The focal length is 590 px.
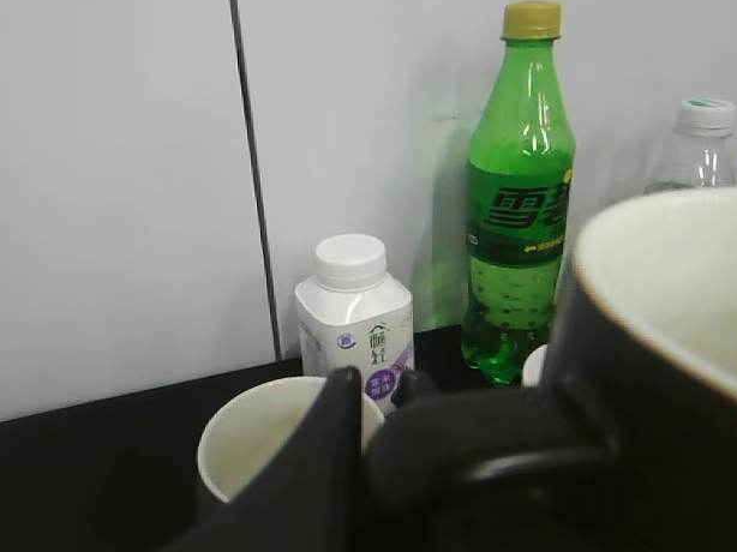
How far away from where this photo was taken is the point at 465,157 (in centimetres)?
41.6

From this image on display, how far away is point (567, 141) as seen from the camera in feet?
1.11

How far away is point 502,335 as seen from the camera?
0.39 m

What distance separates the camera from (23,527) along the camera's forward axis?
0.31 m

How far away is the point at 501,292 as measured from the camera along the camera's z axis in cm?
37.6

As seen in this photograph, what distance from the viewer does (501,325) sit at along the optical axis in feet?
1.27

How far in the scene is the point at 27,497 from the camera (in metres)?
0.33

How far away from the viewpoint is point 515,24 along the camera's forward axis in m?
0.32

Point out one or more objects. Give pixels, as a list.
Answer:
- grey mug (269, 436)
- milk bottle (353, 311)
- cup (665, 346)
